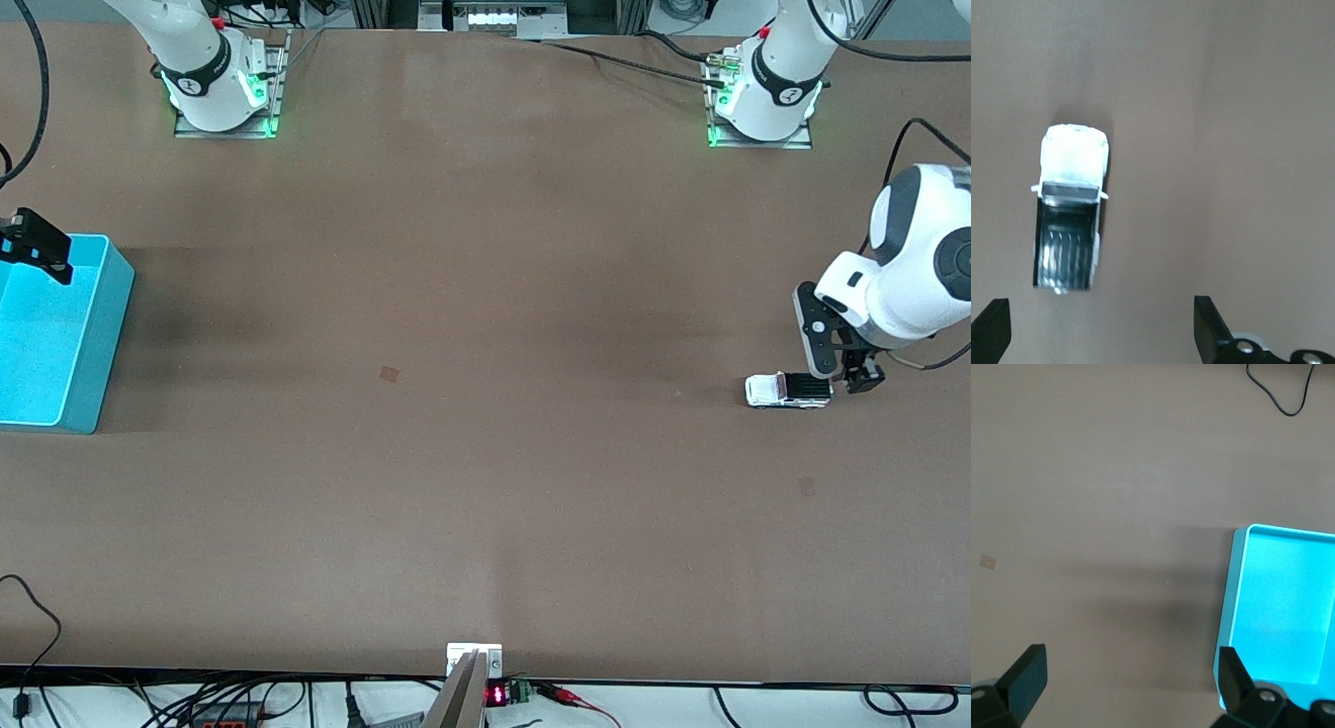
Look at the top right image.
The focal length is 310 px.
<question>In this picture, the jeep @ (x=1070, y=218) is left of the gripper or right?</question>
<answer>Left, as far as I can tell.</answer>
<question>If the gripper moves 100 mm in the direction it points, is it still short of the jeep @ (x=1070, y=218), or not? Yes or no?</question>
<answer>No</answer>
